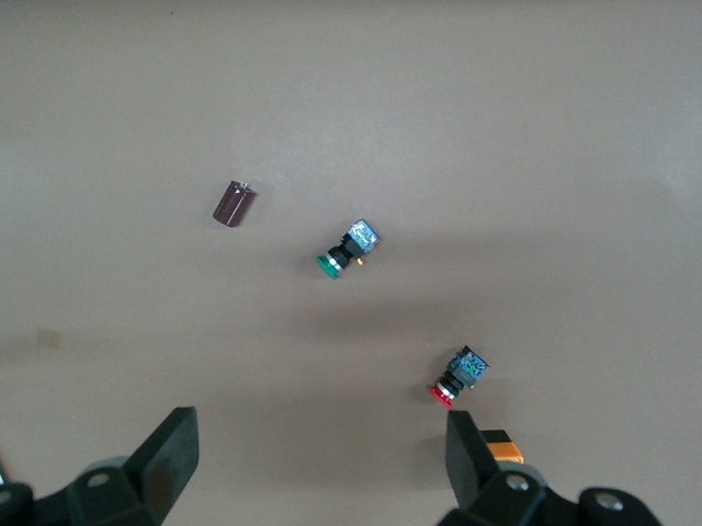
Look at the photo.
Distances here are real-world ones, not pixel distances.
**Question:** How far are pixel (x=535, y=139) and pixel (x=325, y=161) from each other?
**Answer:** 262 millimeters

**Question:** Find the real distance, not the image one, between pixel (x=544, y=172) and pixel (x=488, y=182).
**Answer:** 71 millimeters

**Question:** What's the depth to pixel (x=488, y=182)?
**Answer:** 531 millimeters

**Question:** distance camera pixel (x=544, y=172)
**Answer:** 529 millimeters

